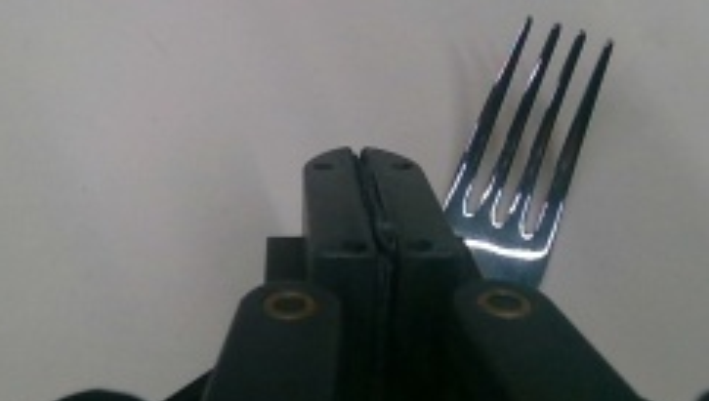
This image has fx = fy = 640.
Please report the distance between the lens and the point at column 528, row 238. Measure in metres. -> 0.144 m or so.
Find the distance between the point at column 528, row 238 and the point at column 83, row 136. Measure in metres. -> The distance is about 0.106 m.
I'd like the distance from the camera to the point at column 83, row 136. Measure in metres. -> Depth: 0.148 m.
i need the depth for the point at column 484, row 112
Measure in metres. -> It's about 0.150 m away.
